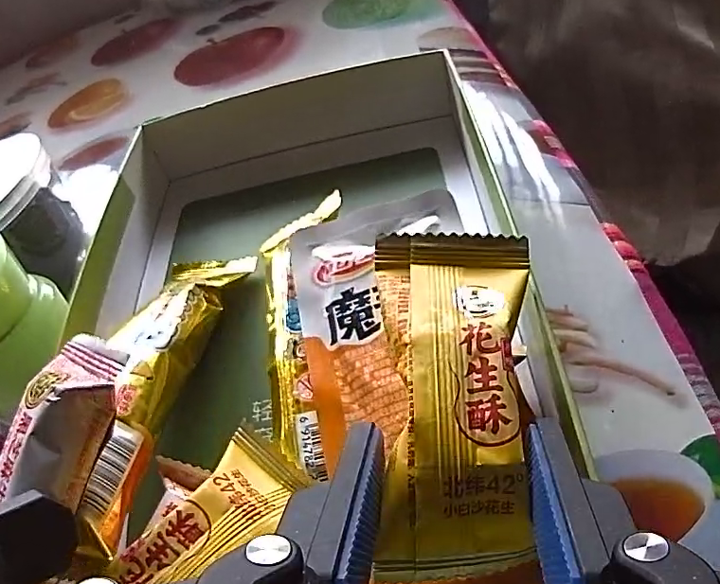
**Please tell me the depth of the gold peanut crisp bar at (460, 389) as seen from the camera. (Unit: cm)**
roughly 11.6 cm

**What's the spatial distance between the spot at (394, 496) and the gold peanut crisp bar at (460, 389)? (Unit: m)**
roughly 0.026 m

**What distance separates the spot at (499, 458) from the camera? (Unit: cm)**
roughly 11.0 cm

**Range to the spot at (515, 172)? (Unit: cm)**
roughly 23.0 cm

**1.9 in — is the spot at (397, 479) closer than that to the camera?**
no

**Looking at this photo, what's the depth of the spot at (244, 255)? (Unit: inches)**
roughly 9.1 in

